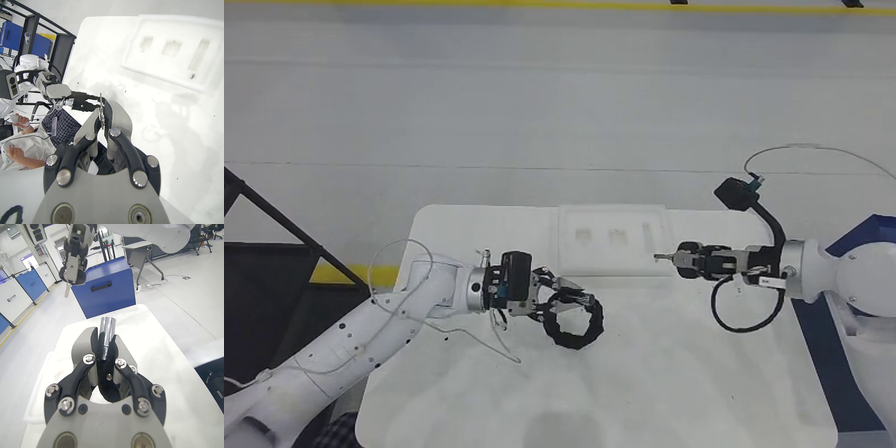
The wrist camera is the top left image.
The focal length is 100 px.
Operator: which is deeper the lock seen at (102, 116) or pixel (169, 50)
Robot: pixel (169, 50)
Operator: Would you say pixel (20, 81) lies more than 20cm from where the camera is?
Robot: yes
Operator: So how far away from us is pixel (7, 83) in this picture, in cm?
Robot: 20.7
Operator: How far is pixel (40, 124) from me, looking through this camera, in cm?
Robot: 89.9
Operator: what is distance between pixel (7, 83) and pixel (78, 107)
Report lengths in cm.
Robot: 17.6
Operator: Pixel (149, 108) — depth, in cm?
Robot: 40.5
